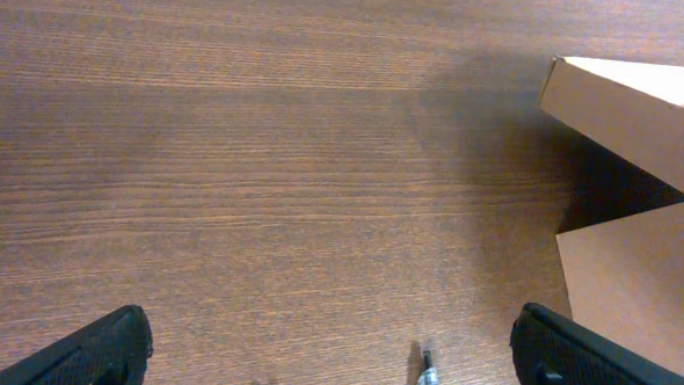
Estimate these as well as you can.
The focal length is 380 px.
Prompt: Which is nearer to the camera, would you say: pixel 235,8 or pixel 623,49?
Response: pixel 235,8

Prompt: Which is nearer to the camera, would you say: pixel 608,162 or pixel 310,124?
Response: pixel 310,124

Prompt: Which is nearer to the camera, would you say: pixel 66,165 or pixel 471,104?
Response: pixel 66,165

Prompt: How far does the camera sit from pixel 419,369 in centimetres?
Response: 23.8

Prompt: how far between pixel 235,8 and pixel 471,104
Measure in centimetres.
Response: 20.5

